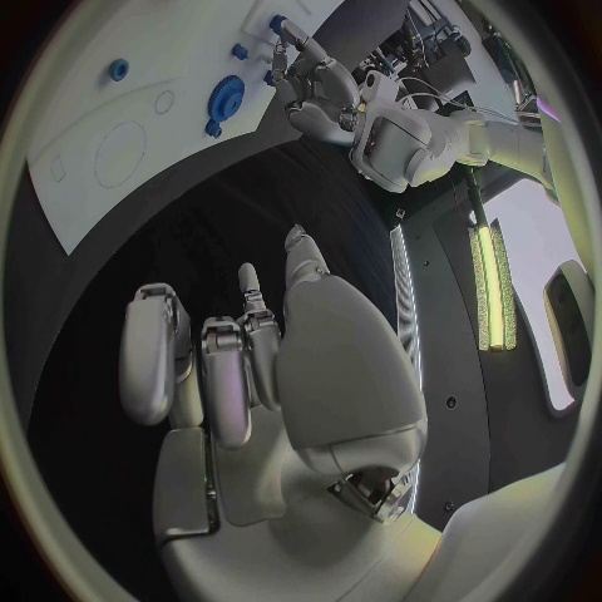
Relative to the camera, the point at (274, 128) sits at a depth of 0.39 m.
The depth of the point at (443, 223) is 1.62 m.
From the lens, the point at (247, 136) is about 0.31 m away.
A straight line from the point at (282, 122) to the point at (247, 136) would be 0.16 m long.
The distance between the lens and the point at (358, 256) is 1.31 m.
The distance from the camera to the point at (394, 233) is 2.49 m.
